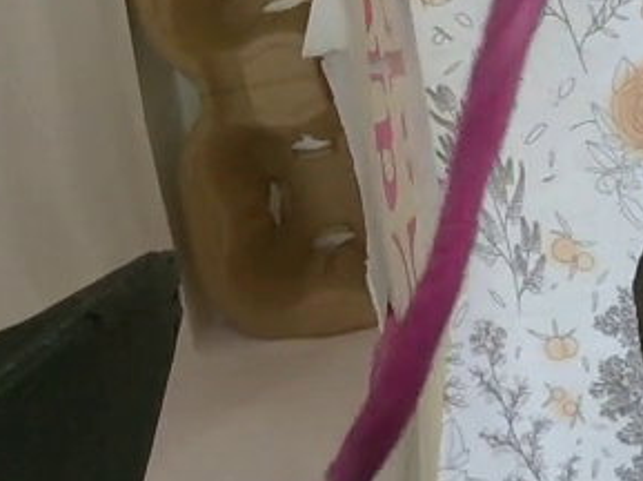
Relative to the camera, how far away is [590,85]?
0.380 m

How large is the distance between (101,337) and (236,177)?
27.9cm

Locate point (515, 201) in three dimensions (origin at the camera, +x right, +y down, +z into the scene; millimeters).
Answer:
(89, -18, 397)

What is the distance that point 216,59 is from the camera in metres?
0.375

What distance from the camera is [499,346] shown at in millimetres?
414

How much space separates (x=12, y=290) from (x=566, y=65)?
246mm

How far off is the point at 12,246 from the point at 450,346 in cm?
21.6

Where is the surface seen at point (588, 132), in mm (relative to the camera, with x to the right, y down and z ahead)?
(121, -49, 385)

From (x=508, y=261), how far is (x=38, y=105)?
0.712 ft

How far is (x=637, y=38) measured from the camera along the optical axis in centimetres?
37.2

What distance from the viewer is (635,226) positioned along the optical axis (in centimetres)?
39.1

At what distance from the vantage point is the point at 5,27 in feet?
0.914

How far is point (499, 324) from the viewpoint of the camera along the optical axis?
0.411 meters

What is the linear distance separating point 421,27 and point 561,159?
87 millimetres

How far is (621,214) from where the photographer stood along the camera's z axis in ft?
1.282

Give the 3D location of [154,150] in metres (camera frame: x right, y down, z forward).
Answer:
(-0.074, -0.041, 0.400)

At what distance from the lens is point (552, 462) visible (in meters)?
0.423
